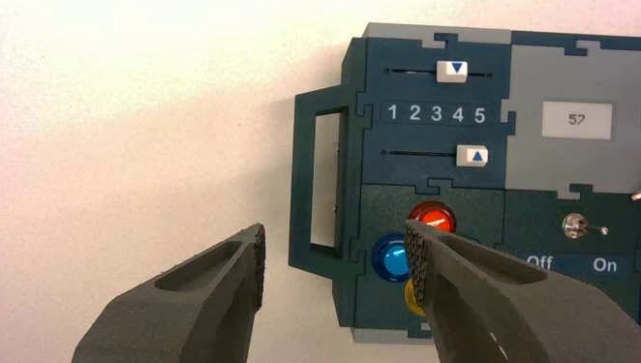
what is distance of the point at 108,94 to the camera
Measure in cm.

35.4 centimeters

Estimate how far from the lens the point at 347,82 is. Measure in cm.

28.9 centimeters

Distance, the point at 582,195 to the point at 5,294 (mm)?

473 millimeters

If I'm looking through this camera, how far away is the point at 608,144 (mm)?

296 millimeters

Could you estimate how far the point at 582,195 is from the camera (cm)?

29.7 centimeters

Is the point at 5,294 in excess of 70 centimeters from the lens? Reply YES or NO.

NO

